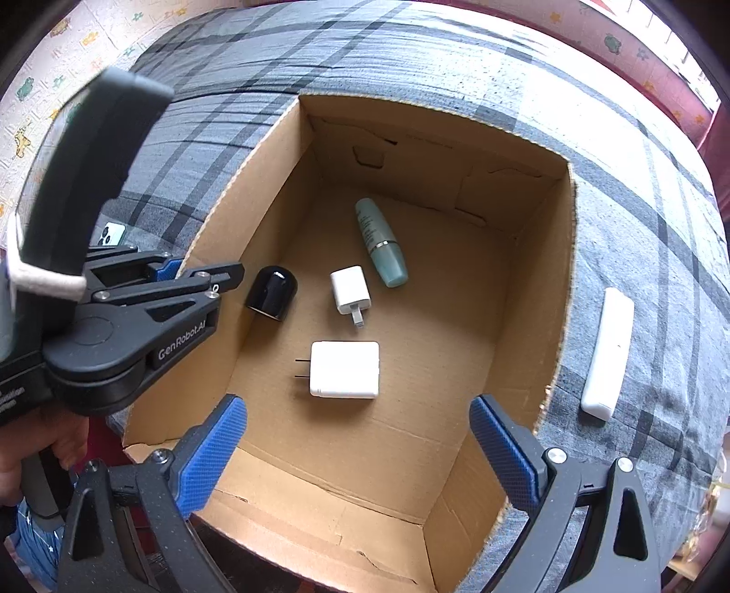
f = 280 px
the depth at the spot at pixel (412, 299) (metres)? 0.23
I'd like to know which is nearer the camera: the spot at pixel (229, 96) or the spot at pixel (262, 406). spot at pixel (262, 406)
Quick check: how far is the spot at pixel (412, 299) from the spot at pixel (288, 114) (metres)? 0.18
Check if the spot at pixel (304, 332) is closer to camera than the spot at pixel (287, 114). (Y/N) N.
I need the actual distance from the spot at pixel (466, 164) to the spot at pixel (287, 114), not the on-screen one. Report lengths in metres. 0.14
